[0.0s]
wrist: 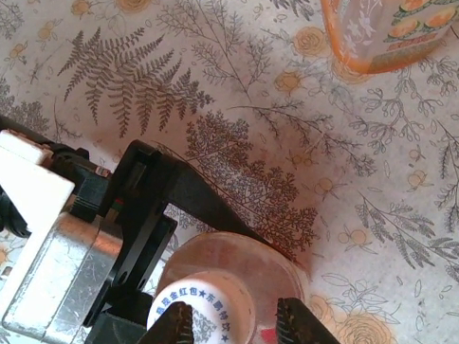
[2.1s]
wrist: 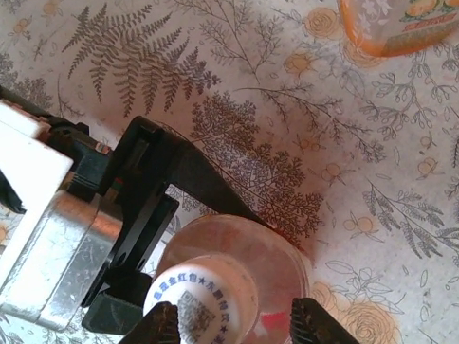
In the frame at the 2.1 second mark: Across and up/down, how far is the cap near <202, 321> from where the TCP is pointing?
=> You'd go 9mm left and 5mm down.
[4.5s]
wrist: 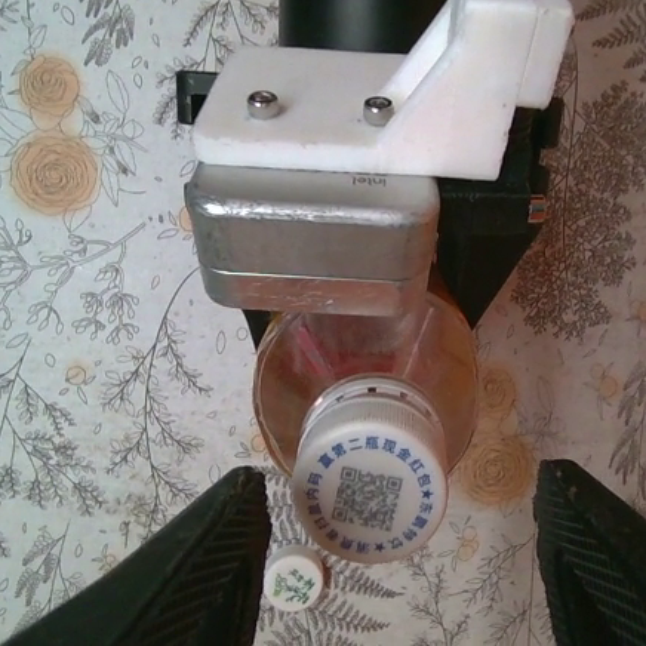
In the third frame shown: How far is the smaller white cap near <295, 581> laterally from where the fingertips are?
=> Approximately 51mm left.
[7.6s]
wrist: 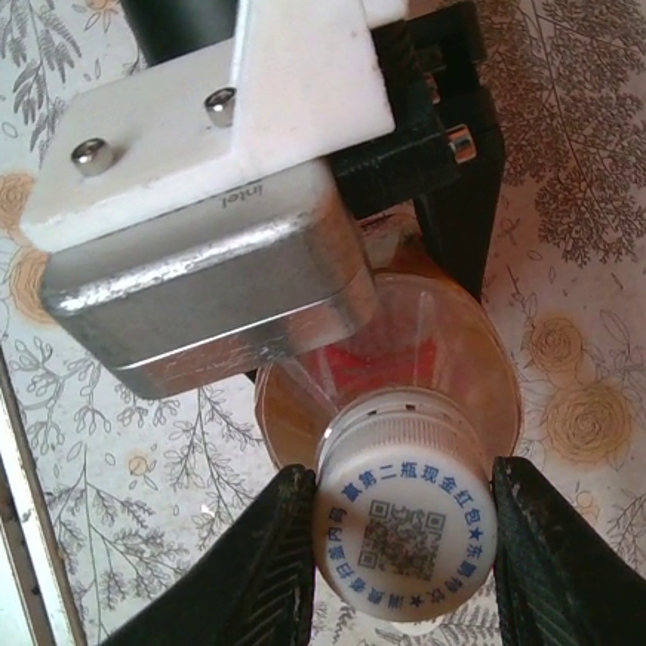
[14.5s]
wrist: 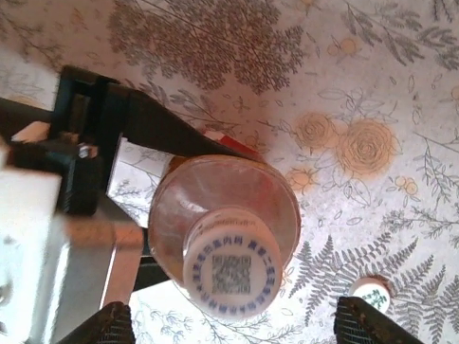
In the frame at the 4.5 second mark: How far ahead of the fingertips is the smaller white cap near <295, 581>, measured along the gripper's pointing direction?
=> 126mm from the fingertips.
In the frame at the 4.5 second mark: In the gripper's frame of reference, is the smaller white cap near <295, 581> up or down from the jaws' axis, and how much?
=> A correction of 193mm down.
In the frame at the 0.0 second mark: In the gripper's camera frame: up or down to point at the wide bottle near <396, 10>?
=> The answer is up.
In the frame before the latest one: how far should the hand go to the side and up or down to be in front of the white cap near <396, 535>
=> I'd say 1mm left and 2mm down.
